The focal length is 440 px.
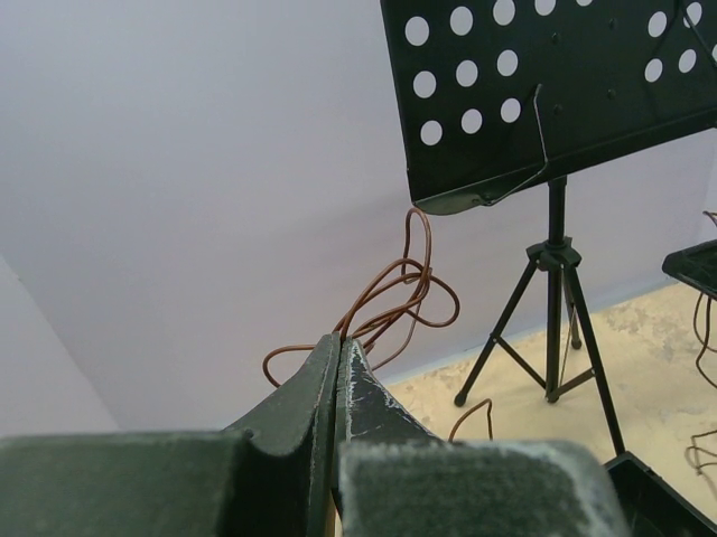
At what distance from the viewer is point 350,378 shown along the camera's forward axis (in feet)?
0.34

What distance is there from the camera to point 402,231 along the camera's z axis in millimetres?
736

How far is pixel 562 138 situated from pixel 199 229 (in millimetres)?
500

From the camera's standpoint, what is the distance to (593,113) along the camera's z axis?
1.456 ft

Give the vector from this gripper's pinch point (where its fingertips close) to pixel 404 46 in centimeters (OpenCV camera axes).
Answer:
(4.1, -21.5, 21.8)

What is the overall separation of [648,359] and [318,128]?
0.67 m

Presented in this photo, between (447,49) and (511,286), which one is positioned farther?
(511,286)

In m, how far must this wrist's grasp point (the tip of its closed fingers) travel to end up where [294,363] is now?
0.68

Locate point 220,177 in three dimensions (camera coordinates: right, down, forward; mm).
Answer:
(-208, -136, 624)

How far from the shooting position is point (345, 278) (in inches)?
29.48

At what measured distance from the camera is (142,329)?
0.70 meters

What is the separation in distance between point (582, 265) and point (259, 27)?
0.71m

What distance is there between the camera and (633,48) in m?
0.43

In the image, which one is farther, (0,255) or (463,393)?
(463,393)

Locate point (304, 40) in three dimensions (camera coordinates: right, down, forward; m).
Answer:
(-0.081, -0.306, 0.573)

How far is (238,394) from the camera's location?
31.44 inches

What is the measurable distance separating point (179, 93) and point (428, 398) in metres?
0.62

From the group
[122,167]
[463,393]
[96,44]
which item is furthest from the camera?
[463,393]

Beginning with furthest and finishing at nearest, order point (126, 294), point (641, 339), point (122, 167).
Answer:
point (641, 339), point (126, 294), point (122, 167)

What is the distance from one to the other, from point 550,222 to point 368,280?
32.3 cm

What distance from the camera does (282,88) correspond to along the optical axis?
0.59 metres

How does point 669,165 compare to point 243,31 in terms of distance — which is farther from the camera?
point 669,165

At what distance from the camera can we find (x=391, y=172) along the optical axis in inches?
26.98

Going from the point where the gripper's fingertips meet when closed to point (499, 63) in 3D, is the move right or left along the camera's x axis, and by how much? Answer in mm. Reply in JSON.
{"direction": "right", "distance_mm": 131}

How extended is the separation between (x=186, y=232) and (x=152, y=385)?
0.959 ft

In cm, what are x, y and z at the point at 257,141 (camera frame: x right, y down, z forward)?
(-15.3, -18.4, 61.4)

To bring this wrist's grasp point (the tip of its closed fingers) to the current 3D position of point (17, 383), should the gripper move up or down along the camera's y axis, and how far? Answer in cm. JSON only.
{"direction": "down", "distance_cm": 11.9}
